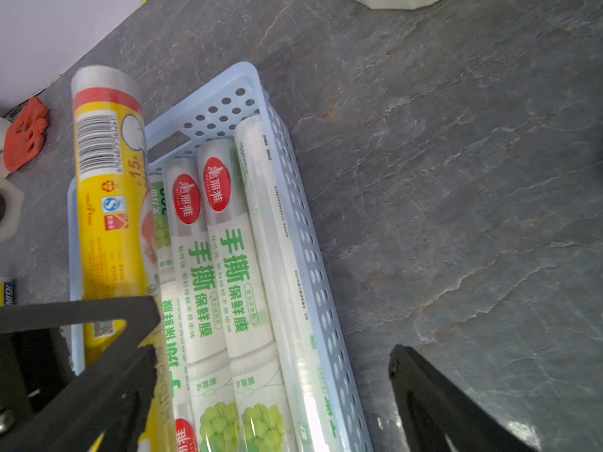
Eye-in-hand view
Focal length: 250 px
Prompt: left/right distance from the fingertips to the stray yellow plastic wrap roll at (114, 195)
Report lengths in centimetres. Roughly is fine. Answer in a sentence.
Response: Lining my fingers up with the stray yellow plastic wrap roll at (114, 195) takes a sideways move of 8 centimetres to the left.

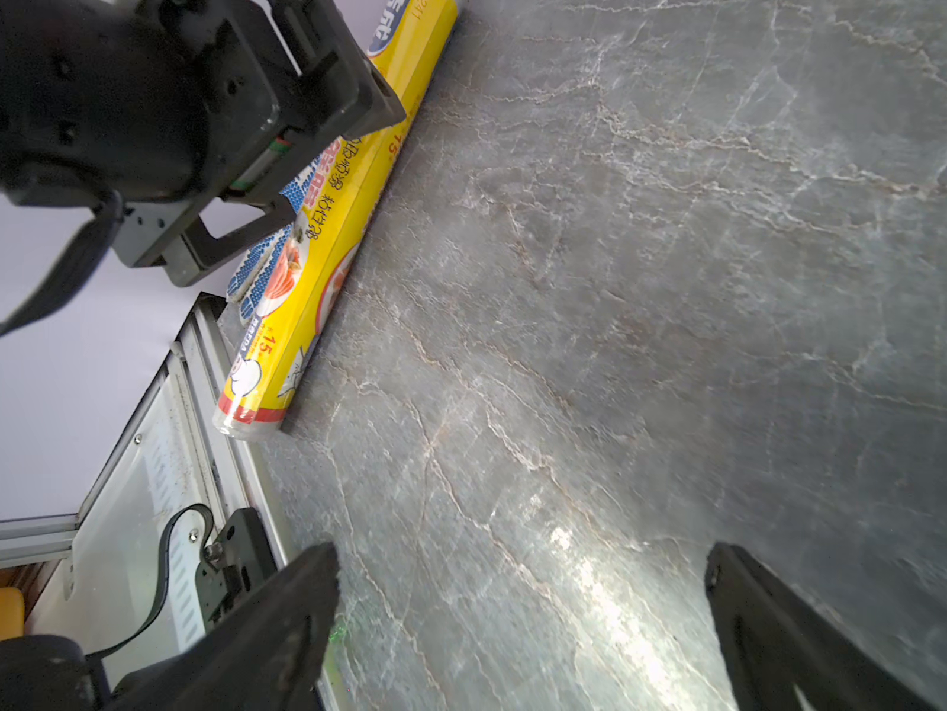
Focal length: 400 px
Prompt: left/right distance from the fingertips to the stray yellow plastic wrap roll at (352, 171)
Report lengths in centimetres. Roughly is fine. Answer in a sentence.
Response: Lining my fingers up with the stray yellow plastic wrap roll at (352, 171) takes a sideways move of 10 centimetres to the left.

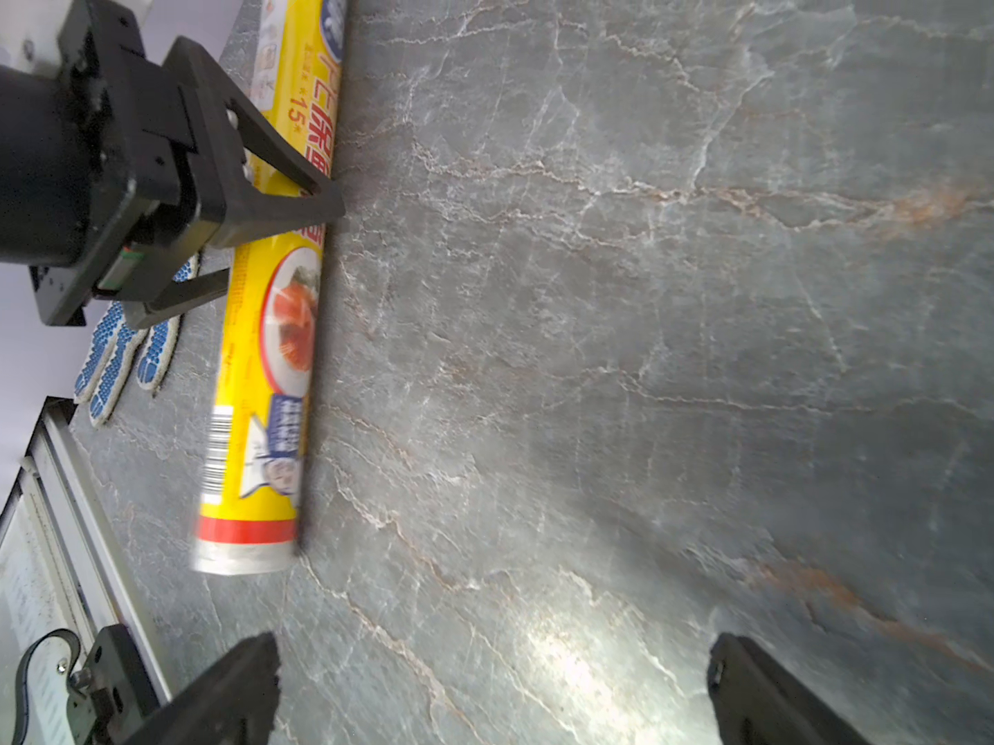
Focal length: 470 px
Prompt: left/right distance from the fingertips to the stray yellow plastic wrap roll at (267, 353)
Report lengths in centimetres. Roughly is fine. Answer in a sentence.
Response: Lining my fingers up with the stray yellow plastic wrap roll at (267, 353) takes a sideways move of 10 centimetres to the left.

